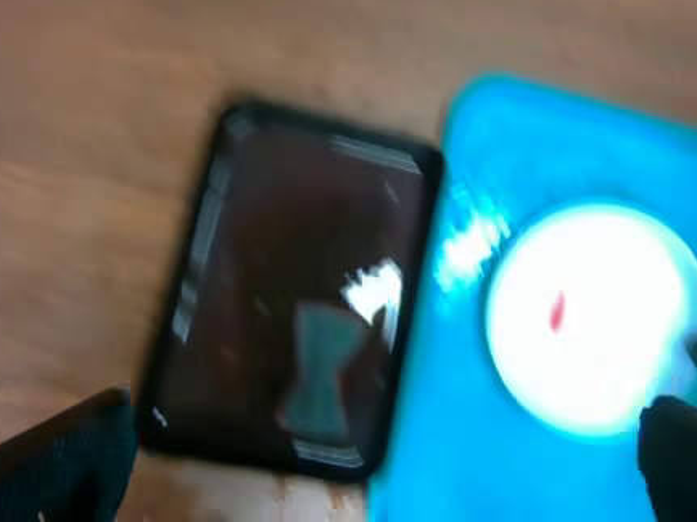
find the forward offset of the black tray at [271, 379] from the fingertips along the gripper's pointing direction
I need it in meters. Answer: 0.248m.
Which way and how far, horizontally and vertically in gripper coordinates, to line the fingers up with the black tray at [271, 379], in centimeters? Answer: Left 9.4cm and down 21.2cm.
